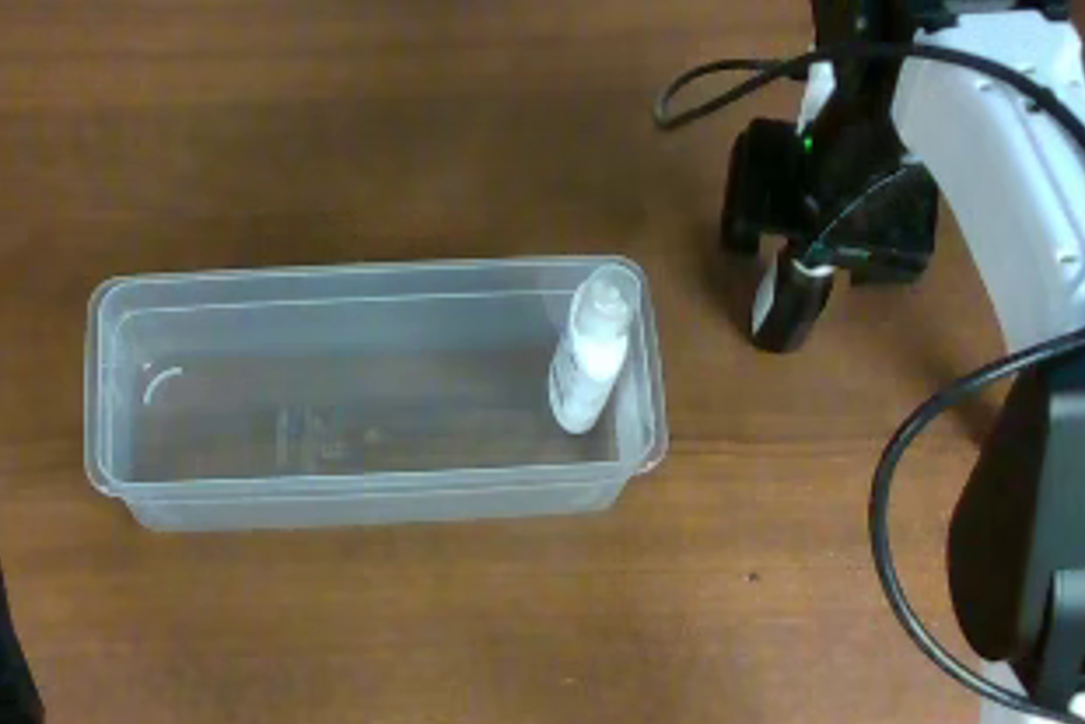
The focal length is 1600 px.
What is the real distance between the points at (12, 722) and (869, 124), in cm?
48.3
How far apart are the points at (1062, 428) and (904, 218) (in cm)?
33.2
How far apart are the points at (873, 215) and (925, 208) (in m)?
0.045
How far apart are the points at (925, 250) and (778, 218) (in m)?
0.077
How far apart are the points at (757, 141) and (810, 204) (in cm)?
4.9
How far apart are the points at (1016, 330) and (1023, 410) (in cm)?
6.2
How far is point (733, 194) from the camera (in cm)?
85.7
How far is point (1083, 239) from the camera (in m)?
0.567
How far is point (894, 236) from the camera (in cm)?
82.9
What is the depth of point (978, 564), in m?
0.585
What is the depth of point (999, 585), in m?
0.567
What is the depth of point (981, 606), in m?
0.584
